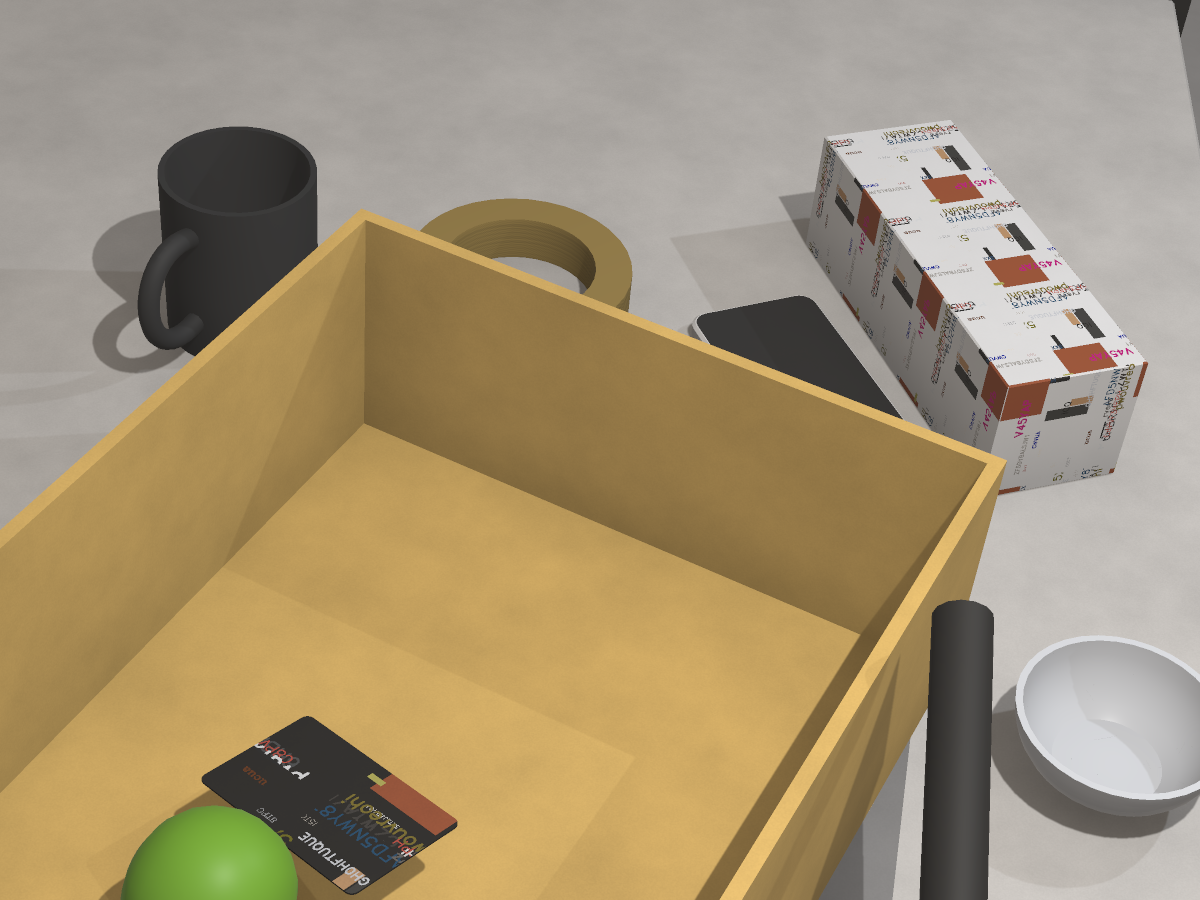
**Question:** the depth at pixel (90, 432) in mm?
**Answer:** approximately 1002 mm

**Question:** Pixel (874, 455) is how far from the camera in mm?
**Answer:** approximately 876 mm

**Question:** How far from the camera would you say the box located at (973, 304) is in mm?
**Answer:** approximately 1012 mm

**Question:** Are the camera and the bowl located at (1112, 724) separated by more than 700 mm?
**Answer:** yep

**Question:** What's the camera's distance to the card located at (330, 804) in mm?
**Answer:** approximately 805 mm

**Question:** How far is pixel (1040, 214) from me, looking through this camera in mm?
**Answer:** approximately 1194 mm

